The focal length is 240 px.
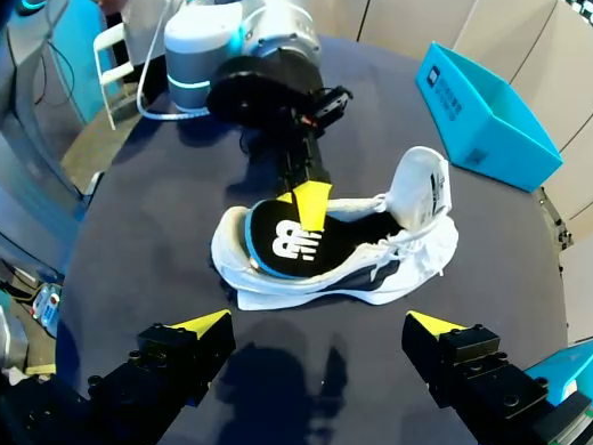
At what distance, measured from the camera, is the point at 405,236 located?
0.17 m

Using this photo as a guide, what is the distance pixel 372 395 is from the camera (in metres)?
0.21

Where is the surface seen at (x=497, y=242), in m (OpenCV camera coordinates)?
(0.356, 0.034, 0.316)

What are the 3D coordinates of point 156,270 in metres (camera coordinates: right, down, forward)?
(-0.177, 0.059, 0.262)

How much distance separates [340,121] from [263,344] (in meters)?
0.38

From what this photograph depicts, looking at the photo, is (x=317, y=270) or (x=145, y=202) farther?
(x=145, y=202)

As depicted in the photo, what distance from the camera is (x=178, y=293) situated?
252 mm

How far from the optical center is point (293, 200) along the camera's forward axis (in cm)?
19.4

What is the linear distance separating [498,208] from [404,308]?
31.7 centimetres

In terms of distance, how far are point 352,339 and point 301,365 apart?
6.5cm

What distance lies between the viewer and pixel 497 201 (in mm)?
363

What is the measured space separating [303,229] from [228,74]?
140mm

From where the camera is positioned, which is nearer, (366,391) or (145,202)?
(366,391)

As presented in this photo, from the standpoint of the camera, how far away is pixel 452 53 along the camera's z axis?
44.2cm

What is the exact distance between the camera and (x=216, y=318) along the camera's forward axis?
94 millimetres

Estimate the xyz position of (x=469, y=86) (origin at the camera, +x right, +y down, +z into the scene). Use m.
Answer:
(0.324, -0.269, 0.318)

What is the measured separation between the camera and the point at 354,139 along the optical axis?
1.284ft

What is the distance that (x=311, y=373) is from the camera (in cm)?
22.2

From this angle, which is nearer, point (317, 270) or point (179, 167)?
point (317, 270)

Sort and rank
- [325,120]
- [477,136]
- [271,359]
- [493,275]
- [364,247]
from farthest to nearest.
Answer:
1. [477,136]
2. [493,275]
3. [271,359]
4. [325,120]
5. [364,247]

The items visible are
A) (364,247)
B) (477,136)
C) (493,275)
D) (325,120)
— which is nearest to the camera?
(364,247)

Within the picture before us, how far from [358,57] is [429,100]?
0.27 metres

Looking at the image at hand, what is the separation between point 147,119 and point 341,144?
0.39 metres
